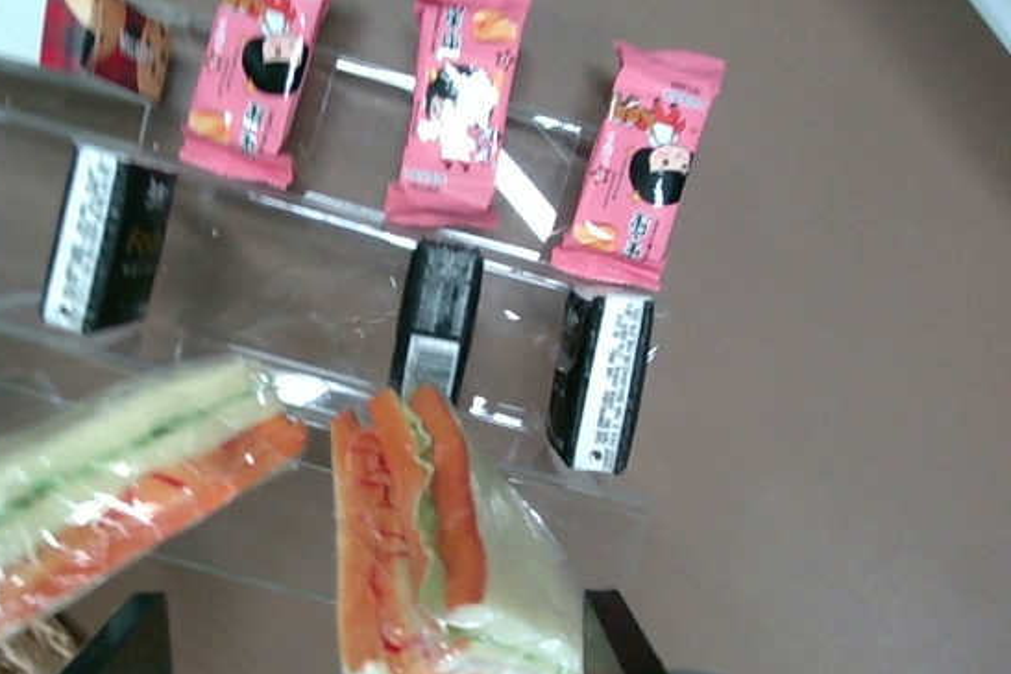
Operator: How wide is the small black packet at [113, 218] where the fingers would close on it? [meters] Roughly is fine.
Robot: 0.05
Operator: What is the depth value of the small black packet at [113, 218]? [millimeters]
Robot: 282
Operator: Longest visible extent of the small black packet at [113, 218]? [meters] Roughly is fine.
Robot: 0.07
